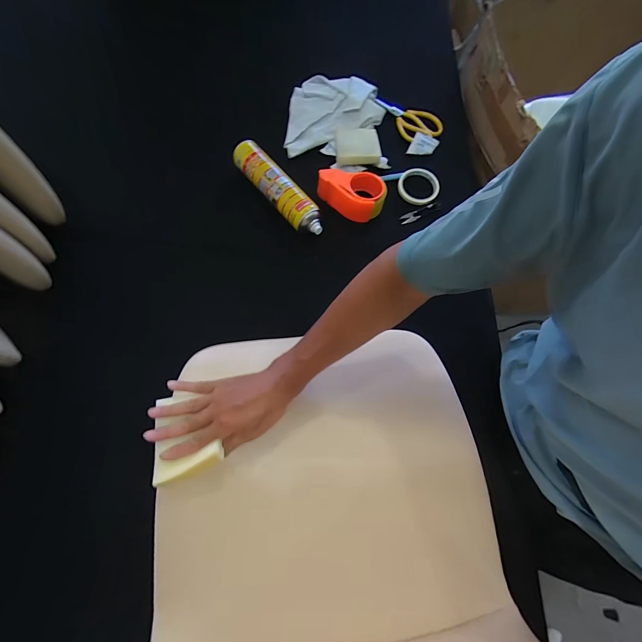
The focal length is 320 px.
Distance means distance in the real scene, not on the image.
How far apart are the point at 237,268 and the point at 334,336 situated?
0.437 metres

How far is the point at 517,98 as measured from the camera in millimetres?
751

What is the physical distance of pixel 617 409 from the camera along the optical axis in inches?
9.84

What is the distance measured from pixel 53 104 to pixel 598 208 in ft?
2.401

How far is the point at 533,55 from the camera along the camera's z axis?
108.1 centimetres

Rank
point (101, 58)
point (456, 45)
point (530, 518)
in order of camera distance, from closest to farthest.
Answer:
point (530, 518), point (101, 58), point (456, 45)

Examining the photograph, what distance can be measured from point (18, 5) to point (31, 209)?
312 mm

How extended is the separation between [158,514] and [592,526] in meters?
0.532

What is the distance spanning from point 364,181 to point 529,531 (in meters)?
0.686

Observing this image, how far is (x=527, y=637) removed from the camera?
382mm

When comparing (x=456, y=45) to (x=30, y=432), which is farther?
(x=456, y=45)

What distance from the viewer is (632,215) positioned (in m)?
0.196

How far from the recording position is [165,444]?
420 millimetres

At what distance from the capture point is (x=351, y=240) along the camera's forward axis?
694 millimetres

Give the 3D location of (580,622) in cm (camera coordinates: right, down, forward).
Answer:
(100.7, 117.1, 123.9)

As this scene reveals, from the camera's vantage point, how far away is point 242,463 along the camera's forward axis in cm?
45.4

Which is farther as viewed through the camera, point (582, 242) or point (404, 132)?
point (404, 132)

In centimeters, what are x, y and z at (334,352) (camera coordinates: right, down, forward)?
(1.8, 4.3, 43.6)

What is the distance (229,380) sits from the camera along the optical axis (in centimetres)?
46.3

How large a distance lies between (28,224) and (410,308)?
64.5cm

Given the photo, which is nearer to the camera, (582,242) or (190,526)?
(582,242)

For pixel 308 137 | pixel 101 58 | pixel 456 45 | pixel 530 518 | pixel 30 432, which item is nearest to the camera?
pixel 530 518

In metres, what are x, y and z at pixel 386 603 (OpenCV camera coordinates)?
(0.087, 0.377, 0.426)
